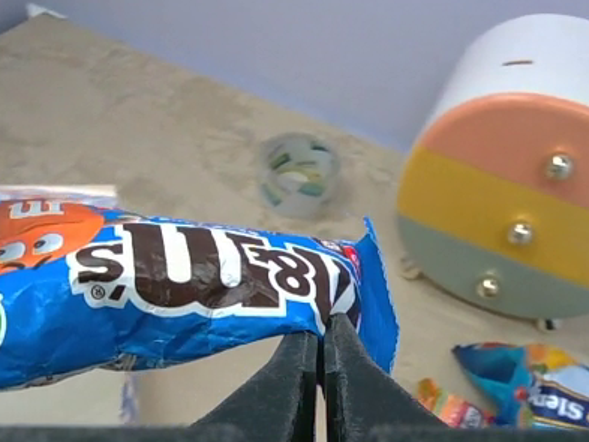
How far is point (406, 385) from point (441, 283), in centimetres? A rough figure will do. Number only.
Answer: 11
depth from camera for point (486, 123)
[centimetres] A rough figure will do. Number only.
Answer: 46
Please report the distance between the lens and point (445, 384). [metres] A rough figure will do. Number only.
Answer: 0.54
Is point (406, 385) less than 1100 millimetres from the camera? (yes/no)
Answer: Yes
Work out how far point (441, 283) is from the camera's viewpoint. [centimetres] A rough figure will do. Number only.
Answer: 59
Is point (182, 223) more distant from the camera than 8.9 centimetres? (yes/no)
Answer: Yes
